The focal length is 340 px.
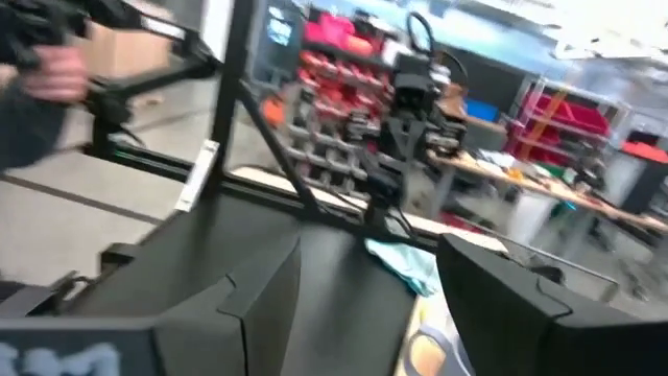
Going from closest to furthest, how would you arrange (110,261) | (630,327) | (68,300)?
(630,327) < (68,300) < (110,261)

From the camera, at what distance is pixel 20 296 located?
0.304m

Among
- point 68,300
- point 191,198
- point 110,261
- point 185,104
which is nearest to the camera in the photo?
point 68,300

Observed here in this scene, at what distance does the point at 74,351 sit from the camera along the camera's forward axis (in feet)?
0.119

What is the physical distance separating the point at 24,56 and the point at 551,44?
15.309 feet

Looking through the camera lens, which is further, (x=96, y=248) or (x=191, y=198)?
(x=96, y=248)

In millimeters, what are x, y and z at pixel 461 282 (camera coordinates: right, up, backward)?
(33, -24, -89)

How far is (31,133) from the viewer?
484 millimetres

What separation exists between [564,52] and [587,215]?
217.5 centimetres

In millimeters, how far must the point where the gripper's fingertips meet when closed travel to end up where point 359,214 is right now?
650

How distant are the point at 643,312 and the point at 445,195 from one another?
1.771m

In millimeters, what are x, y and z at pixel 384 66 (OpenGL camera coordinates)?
(306, 763, -2108)

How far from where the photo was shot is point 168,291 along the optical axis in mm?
423

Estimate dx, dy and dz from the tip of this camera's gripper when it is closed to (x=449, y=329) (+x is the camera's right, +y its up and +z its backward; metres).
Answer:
(0.093, -0.109, -0.199)

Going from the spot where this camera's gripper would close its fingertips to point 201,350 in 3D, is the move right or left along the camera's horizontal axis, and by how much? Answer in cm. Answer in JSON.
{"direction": "left", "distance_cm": 2.8}

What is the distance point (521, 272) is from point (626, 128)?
4.773 meters

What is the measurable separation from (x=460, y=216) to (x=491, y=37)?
2.455 metres

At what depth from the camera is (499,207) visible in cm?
329.9

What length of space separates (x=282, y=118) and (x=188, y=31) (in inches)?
64.45

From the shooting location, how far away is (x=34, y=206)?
5.512ft

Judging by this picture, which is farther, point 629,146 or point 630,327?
point 629,146

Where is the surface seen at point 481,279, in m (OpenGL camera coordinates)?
(0.034, -0.021, -0.079)

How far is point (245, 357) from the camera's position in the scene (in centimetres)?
6.1

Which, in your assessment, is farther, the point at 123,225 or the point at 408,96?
the point at 123,225

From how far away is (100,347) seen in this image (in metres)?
0.036

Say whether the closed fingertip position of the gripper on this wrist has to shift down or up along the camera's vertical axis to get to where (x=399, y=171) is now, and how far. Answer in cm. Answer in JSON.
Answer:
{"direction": "up", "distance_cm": 5.4}

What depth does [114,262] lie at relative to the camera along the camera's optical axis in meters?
0.444
